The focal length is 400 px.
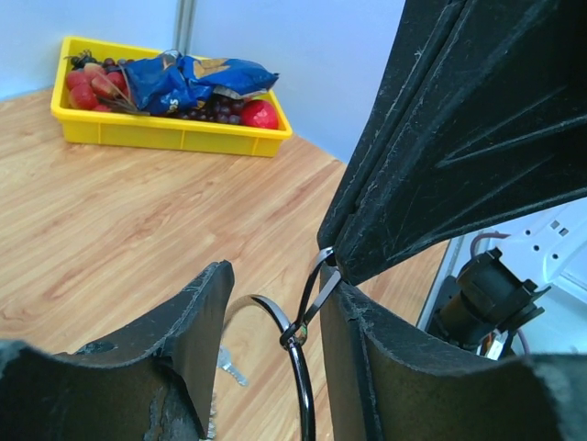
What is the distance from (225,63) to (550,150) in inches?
25.46

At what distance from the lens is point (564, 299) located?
70.7 centimetres

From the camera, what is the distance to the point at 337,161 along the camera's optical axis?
793 mm

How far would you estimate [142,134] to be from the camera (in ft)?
1.98

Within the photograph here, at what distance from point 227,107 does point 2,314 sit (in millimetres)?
433

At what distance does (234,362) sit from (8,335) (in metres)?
0.23

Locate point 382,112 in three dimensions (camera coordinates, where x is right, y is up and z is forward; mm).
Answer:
(22, 27, 102)

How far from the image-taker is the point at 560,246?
0.42 meters

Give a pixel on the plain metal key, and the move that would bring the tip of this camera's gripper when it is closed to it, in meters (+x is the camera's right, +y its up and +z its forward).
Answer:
[230, 367], offset (-0.059, -0.139, 0.273)

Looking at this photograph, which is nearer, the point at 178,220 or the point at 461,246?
the point at 178,220

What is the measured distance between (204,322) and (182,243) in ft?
1.44

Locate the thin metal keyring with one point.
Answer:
(299, 378)

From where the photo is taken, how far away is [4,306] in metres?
0.39

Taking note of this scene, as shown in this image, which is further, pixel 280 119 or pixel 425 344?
pixel 280 119

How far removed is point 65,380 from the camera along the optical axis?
1.51 inches

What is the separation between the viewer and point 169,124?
0.59 metres

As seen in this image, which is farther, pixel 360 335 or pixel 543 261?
pixel 543 261

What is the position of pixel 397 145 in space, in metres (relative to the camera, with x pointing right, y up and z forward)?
(0.025, 0.018, 0.096)

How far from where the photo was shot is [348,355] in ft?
0.30
